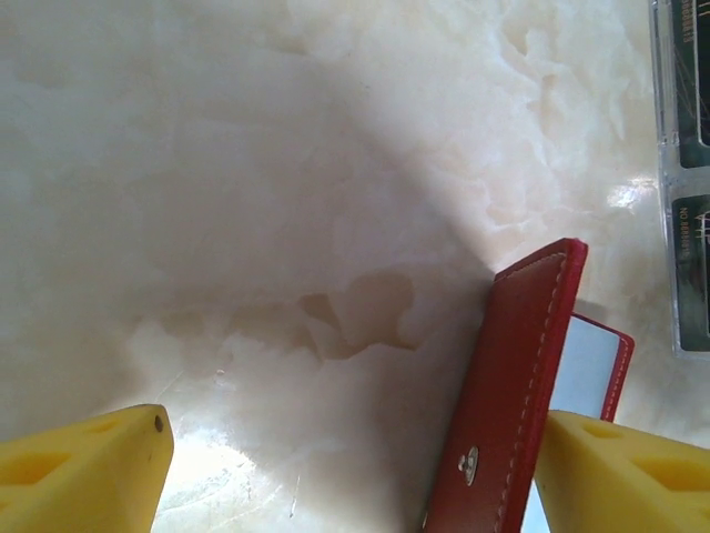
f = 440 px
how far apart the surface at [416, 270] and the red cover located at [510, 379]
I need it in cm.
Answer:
Estimated: 4.8 cm.
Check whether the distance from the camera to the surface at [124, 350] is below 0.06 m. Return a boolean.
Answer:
False
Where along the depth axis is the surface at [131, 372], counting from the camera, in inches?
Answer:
4.1 in.
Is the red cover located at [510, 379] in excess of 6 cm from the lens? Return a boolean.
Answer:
True
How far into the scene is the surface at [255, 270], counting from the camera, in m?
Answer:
That's 0.115 m.
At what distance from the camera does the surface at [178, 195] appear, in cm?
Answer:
Depth: 10.4 cm.
